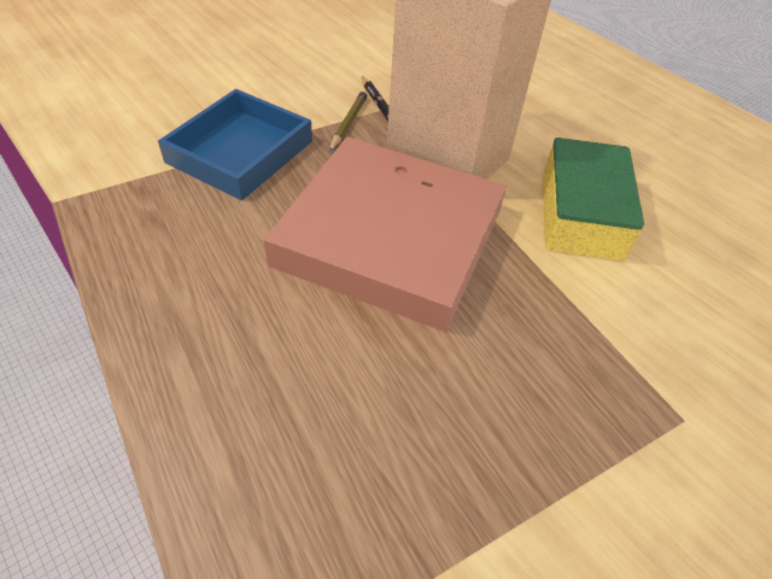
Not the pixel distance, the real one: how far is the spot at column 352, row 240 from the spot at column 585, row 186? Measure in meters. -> 0.186
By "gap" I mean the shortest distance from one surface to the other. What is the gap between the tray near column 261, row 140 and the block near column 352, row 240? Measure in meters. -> 0.043
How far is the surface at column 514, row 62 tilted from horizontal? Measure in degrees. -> 90
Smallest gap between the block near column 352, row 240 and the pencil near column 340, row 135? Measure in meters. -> 0.018
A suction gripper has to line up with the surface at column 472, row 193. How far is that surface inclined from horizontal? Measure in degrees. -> 0
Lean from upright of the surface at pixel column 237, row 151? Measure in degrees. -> 90
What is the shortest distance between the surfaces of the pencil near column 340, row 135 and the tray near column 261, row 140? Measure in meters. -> 0.018
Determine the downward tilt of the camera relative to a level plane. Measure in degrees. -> 50
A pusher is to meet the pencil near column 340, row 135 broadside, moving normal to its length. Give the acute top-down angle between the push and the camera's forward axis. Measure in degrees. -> 73
